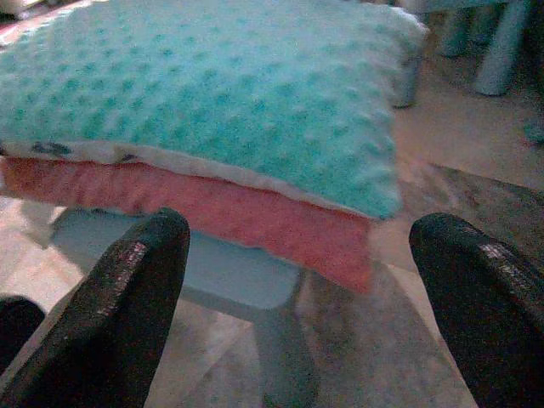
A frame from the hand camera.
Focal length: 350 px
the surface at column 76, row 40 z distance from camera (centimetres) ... 28.9
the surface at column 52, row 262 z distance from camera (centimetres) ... 78.1
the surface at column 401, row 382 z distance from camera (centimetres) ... 53.9
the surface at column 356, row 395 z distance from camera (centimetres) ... 53.3
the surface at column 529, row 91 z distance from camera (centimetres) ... 100.7
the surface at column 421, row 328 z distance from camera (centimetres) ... 59.1
